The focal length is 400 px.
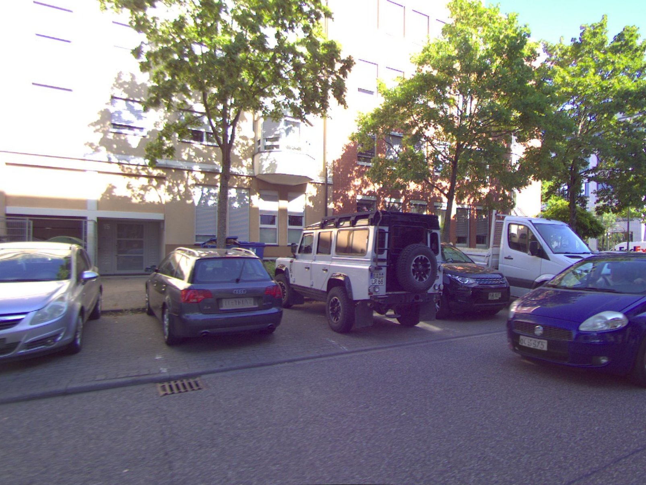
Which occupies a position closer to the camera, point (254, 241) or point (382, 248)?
point (382, 248)

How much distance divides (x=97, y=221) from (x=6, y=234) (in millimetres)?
2969

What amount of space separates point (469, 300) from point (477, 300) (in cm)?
31

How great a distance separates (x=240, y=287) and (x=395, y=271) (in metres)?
2.44

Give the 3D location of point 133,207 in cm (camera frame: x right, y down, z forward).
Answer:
(-738, -130, 1617)

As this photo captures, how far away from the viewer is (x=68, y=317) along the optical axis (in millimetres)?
5463

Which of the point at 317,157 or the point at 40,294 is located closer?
the point at 40,294

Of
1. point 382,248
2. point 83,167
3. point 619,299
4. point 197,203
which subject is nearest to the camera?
point 619,299

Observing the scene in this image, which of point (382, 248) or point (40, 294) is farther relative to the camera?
point (382, 248)

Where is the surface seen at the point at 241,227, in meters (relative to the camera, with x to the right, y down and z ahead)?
(-3.61, -0.64, 18.03)

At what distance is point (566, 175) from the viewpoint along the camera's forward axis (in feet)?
76.0

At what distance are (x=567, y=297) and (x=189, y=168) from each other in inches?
598

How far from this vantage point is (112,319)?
797cm

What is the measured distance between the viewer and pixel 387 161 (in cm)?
1671

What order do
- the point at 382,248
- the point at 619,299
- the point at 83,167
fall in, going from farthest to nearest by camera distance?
the point at 83,167
the point at 382,248
the point at 619,299

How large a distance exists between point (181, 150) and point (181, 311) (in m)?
12.6

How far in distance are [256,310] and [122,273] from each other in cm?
1373

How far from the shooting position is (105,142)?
51.3 ft

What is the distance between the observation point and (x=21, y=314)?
506 cm

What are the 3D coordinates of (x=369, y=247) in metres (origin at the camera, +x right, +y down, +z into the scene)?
(0.76, 0.09, 6.39)

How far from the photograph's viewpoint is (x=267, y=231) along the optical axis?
1871 cm

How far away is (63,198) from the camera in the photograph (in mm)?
15202

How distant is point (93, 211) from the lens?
1552 centimetres
